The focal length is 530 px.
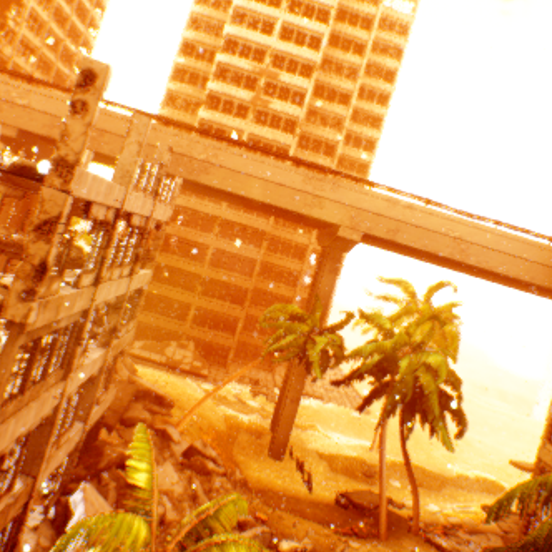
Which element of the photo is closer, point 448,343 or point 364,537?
point 364,537

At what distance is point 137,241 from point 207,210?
3165 centimetres

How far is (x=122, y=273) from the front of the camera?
2032 cm

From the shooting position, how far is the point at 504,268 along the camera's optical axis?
3692cm

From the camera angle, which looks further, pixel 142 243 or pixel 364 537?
pixel 364 537

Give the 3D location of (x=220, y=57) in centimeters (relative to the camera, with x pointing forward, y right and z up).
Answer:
(5173, -558, 2208)

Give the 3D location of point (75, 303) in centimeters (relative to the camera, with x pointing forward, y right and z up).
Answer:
(1512, -559, -70)

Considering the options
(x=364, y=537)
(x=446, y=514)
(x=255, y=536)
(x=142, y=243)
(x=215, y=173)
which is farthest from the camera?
(x=446, y=514)

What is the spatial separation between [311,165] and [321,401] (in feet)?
88.1

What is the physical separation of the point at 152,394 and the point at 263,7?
129 feet

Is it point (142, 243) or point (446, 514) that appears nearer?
point (142, 243)

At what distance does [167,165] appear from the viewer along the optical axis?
21.5 m

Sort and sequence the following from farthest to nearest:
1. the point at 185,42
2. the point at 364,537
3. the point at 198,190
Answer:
the point at 185,42 → the point at 198,190 → the point at 364,537

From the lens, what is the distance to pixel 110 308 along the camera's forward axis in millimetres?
20263

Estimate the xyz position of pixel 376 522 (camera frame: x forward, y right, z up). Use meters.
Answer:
(33.30, 6.07, -14.63)

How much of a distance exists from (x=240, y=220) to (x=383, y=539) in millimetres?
31746

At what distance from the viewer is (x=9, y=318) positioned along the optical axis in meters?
11.7

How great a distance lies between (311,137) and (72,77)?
34391 millimetres

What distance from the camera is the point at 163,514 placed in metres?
23.1

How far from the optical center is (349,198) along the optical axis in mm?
35756

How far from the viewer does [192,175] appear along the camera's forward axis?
1393 inches

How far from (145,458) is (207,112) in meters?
46.2

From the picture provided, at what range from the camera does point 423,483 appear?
43.5 metres
